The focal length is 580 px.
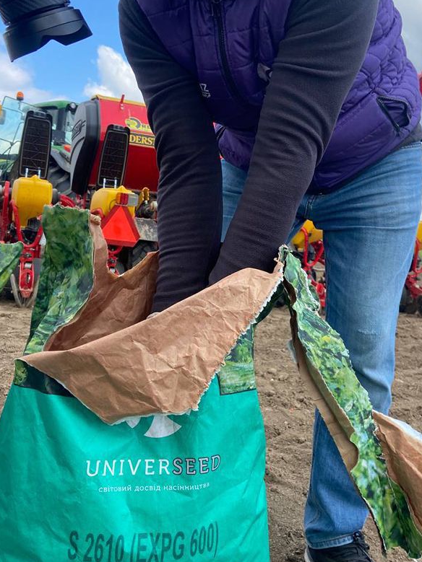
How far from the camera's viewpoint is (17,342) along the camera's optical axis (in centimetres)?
374

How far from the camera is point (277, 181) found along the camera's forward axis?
1045 millimetres

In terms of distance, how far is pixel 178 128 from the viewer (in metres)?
1.26

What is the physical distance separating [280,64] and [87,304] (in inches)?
23.5

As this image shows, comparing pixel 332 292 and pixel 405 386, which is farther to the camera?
pixel 405 386

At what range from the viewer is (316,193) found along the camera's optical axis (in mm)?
1438

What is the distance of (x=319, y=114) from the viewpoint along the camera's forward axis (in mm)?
1043

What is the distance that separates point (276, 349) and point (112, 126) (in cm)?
270

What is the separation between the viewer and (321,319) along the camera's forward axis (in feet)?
3.51

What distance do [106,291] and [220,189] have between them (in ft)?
1.09

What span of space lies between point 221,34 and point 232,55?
0.04m

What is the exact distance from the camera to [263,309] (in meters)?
1.00

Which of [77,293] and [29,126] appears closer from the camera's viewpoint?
[77,293]

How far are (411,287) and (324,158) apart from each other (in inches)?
215

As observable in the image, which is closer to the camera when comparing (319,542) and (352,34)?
(352,34)

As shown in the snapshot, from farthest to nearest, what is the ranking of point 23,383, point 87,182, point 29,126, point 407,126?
1. point 87,182
2. point 29,126
3. point 407,126
4. point 23,383

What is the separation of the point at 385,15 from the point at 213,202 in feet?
1.90

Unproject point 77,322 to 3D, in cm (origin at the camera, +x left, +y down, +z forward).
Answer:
(27, 8, 118)

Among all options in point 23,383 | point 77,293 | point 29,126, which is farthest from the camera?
point 29,126

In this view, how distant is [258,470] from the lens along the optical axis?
104 centimetres

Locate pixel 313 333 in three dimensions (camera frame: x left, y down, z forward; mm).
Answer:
(-181, 92, 1018)

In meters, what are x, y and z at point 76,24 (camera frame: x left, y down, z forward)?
(0.39, -0.74, 1.64)

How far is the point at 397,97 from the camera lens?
50.8 inches
